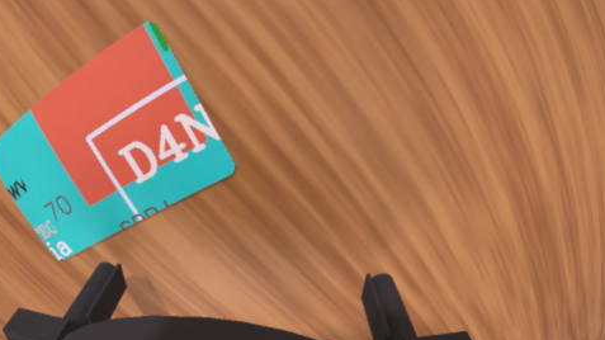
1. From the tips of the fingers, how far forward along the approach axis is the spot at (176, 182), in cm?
~1.0 centimeters
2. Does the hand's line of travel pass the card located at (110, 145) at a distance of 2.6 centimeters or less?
nope
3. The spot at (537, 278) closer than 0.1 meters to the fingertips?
nope
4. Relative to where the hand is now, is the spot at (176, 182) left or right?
left
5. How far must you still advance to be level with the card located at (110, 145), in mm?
~9 millimeters
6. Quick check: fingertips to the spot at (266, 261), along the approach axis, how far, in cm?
~1.2 centimeters
